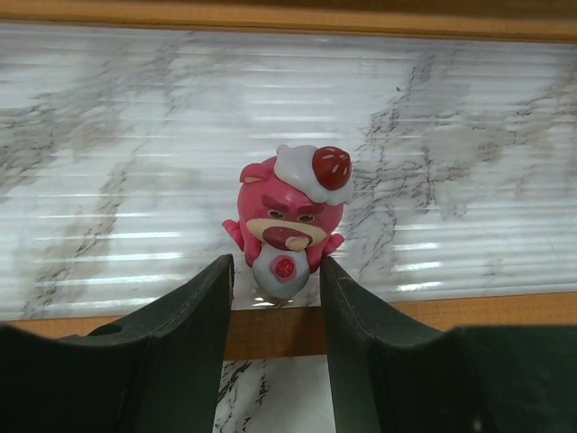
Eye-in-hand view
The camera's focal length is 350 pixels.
**Please estimate the fingertips' distance from the pink bear toy seen at x=295, y=193.**
50 mm

